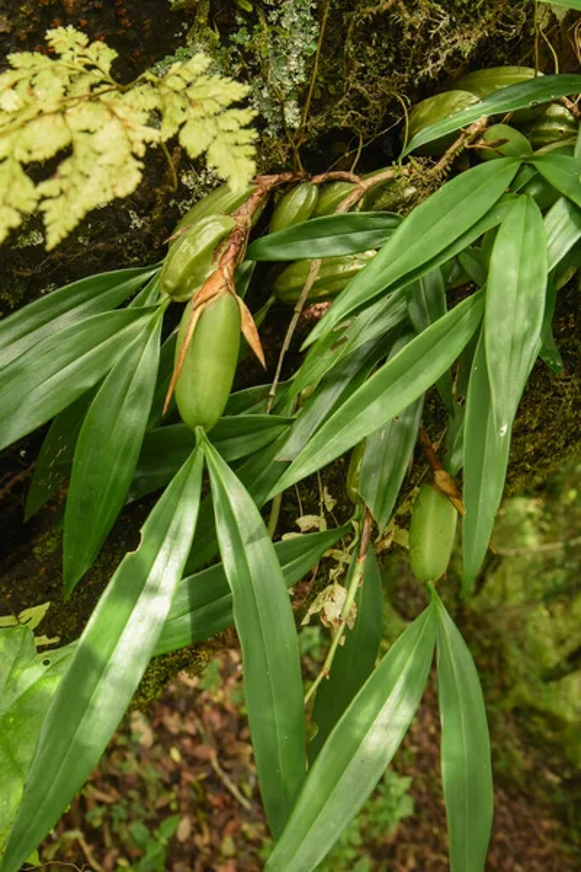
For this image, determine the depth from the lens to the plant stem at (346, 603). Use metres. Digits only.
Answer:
0.498
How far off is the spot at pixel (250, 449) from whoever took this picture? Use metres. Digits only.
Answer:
0.503
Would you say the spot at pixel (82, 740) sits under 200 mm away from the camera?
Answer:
Nope.
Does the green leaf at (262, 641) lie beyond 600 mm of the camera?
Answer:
Nope.
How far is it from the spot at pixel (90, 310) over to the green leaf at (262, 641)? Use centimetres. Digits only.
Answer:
16.0
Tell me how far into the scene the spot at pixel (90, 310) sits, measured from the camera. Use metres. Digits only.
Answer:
0.505
